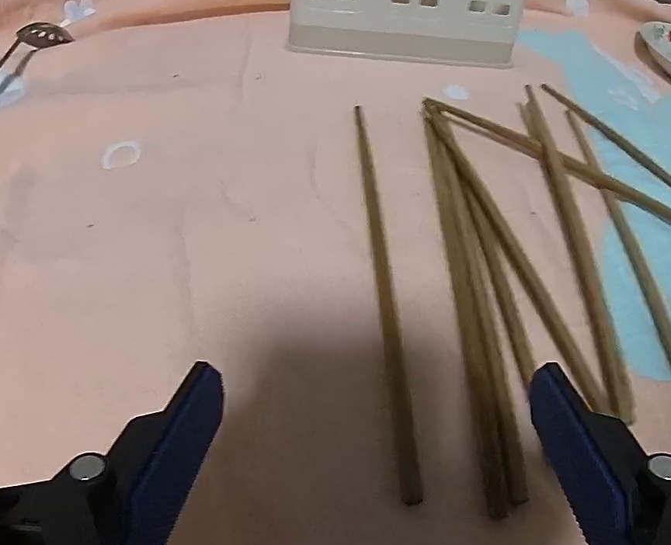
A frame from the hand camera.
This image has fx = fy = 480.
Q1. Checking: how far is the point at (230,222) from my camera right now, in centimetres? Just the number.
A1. 23.1

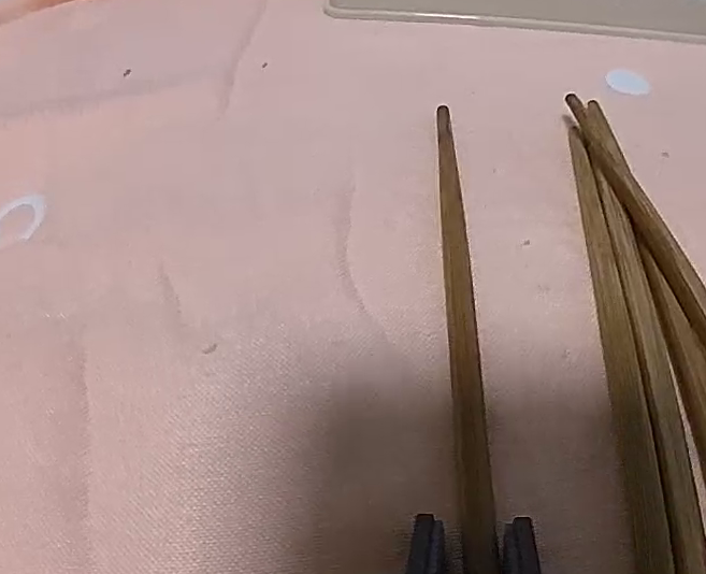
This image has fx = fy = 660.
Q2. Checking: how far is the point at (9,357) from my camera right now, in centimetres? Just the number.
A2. 16.4

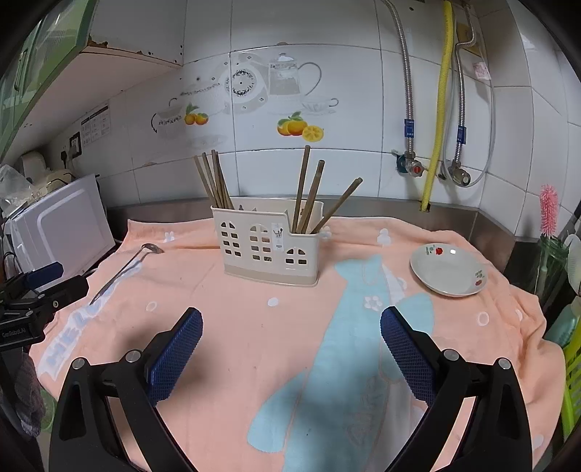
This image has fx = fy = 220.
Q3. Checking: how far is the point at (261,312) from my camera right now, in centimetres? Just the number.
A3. 35.5

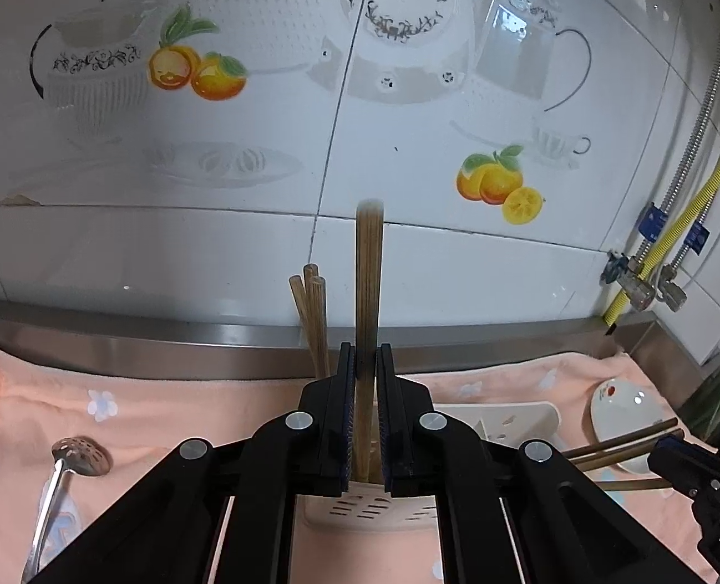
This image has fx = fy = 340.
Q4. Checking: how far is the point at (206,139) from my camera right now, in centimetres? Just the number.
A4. 18.7

